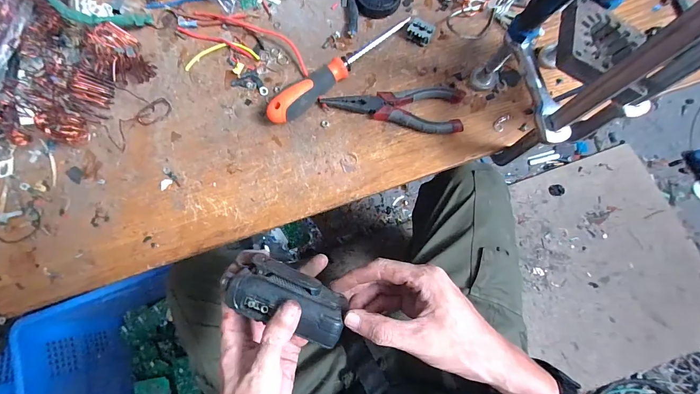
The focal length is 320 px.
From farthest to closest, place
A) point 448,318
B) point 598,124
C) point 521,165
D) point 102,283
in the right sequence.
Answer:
1. point 521,165
2. point 102,283
3. point 598,124
4. point 448,318

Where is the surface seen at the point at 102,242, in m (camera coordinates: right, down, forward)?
(-0.283, 0.052, 0.362)

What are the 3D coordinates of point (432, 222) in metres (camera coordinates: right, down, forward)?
(0.136, 0.043, 0.519)

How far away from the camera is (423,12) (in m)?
0.383

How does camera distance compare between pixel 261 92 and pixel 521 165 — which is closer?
pixel 261 92

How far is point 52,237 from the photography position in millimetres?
369

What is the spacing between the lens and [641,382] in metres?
0.895

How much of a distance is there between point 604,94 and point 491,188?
0.982 ft

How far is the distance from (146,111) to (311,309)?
32.1cm

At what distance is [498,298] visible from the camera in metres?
0.440

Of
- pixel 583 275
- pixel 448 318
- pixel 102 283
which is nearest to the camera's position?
pixel 448 318

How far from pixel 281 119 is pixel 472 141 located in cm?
21.2

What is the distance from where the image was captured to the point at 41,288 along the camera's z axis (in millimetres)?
356

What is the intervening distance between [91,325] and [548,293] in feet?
4.245

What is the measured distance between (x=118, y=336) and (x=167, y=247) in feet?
2.679

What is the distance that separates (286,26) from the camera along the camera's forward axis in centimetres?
39.5

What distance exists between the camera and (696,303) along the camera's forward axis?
0.907m

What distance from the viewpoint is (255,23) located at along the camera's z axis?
396 mm

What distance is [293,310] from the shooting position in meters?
0.239

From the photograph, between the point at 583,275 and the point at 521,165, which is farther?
the point at 521,165

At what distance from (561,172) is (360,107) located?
3.122 feet

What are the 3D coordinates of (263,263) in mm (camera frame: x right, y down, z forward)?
(-74, 56, 269)

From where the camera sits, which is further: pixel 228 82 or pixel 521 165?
pixel 521 165
